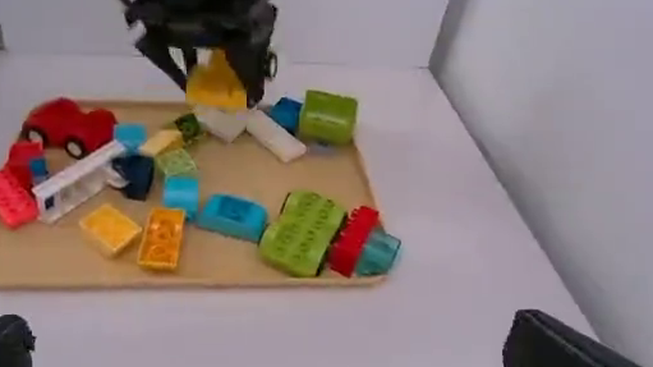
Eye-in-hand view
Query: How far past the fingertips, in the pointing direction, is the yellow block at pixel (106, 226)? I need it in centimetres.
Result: 30.1
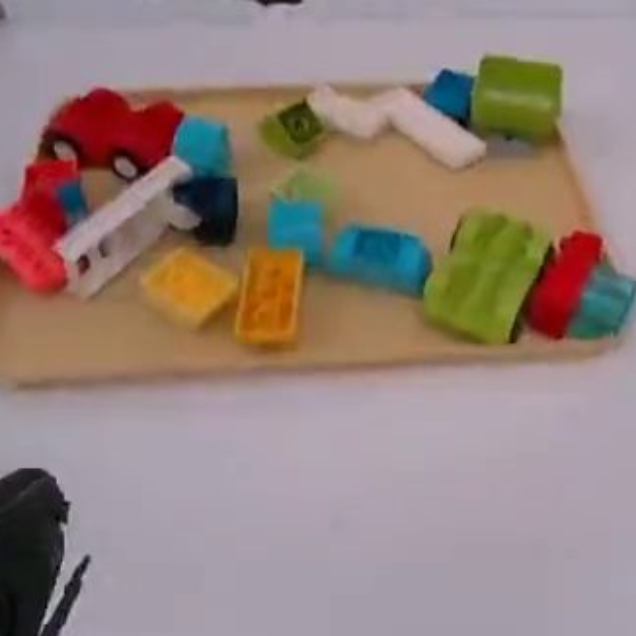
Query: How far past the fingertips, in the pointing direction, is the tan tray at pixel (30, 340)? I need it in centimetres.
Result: 28.7
